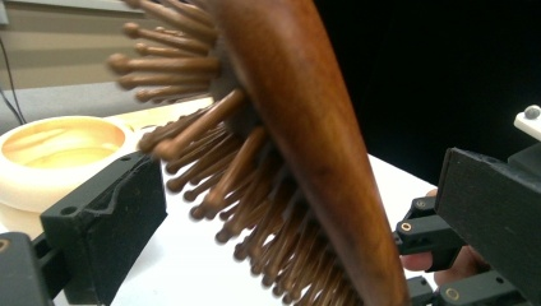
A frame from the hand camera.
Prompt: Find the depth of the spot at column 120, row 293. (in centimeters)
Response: Somewhere near 21.5 cm.

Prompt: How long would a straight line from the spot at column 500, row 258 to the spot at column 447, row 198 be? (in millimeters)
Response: Roughly 22 mm.

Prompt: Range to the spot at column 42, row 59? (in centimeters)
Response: It's 120.0 cm away.

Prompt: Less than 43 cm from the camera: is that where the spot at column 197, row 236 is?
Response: yes

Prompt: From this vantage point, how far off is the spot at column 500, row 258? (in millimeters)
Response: The spot at column 500, row 258 sits about 71 mm away.

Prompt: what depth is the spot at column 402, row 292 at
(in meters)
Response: Approximately 0.083 m.

